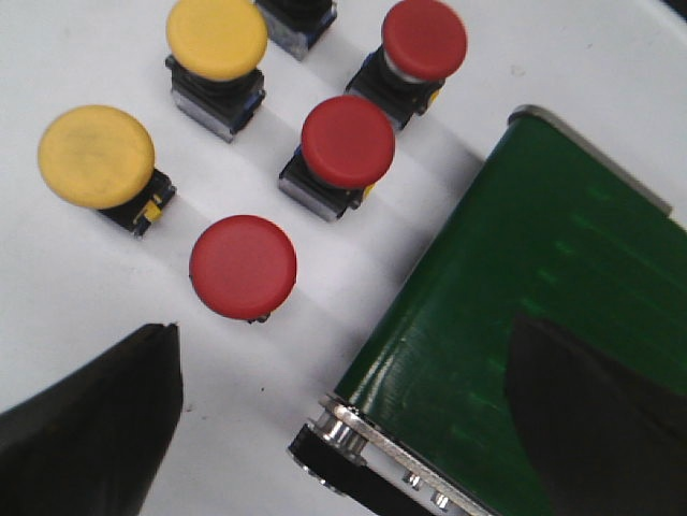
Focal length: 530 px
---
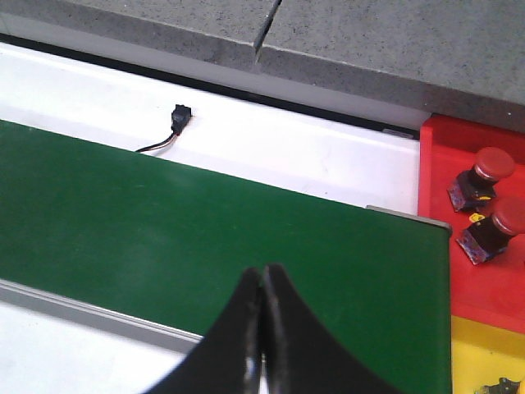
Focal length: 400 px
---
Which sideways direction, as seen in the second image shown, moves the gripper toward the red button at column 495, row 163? right
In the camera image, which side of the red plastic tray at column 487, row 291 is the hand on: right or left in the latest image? left
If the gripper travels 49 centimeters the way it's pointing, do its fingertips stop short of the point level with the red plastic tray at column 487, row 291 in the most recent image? nope
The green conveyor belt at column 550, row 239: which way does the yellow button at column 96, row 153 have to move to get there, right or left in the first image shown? right
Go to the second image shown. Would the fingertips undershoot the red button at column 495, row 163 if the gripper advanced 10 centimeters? yep
